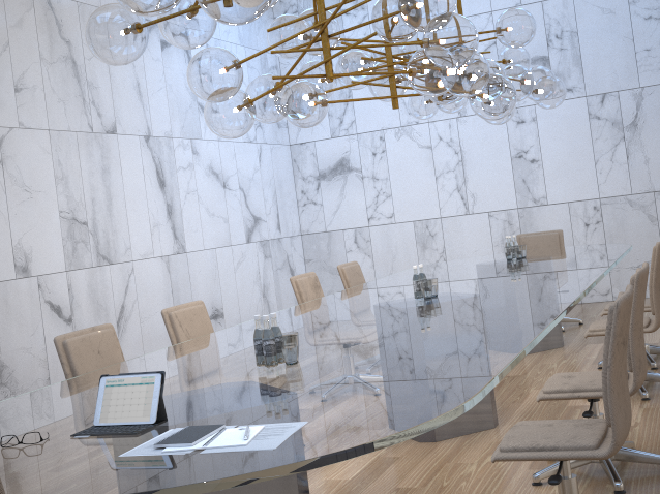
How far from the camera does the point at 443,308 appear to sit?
5.15m

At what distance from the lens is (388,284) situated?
24.0 ft

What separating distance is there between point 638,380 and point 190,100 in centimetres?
708

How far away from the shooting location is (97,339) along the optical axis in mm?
4935

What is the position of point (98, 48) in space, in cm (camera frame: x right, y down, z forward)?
(-103, -88, 403)

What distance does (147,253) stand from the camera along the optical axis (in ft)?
30.2

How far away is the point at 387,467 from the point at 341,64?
9.14 feet

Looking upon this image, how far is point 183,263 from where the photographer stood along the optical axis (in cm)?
981

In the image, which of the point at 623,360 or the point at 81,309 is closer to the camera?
the point at 623,360

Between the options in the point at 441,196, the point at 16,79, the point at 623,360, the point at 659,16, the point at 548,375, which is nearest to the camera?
the point at 623,360

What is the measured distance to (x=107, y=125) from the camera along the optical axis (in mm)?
8791

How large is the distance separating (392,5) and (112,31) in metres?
1.66

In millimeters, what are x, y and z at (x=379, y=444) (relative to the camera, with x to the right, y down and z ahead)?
(125, 501, 2354)

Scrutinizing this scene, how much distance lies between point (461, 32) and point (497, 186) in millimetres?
7180

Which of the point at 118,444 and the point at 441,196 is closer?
the point at 118,444

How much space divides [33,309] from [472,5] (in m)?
6.78

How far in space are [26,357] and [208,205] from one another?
340cm

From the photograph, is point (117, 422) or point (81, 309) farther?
point (81, 309)

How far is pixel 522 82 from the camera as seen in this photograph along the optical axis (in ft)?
21.9

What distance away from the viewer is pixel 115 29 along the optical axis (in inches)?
157

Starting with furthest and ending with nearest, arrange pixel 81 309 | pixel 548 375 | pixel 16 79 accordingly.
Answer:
pixel 81 309
pixel 16 79
pixel 548 375

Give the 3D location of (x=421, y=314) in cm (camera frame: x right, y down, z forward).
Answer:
(50, 36, 498)

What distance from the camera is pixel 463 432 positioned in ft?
18.5
